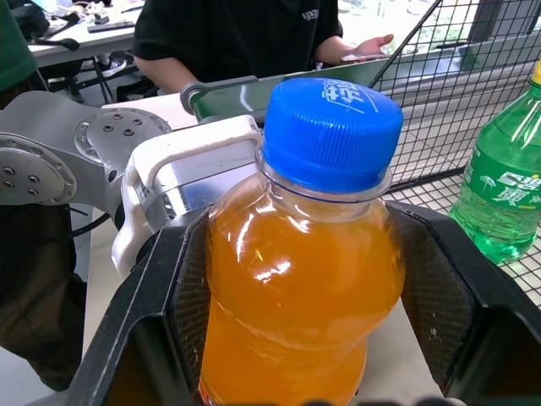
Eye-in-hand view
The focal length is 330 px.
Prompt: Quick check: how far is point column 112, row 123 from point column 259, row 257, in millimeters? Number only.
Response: 169

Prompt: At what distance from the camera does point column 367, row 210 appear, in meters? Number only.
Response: 0.079

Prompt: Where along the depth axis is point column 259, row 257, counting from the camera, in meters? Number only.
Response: 0.079

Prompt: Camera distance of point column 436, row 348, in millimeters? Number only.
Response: 71

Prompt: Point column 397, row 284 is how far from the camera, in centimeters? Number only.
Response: 8.3

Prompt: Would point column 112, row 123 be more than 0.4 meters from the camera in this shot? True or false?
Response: False

